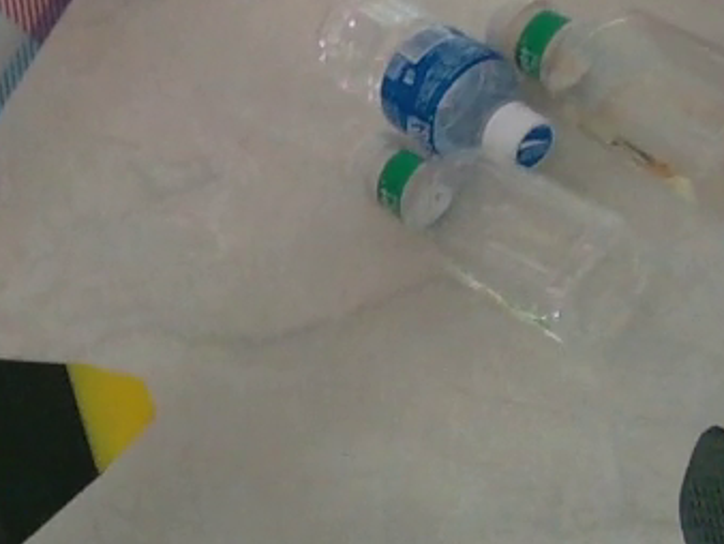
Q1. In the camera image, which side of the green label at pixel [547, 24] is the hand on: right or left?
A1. left

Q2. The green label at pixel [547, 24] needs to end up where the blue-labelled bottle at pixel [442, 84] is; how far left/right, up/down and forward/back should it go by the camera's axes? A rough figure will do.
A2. 2 in to the left, then 1 in down, then 0 in forward

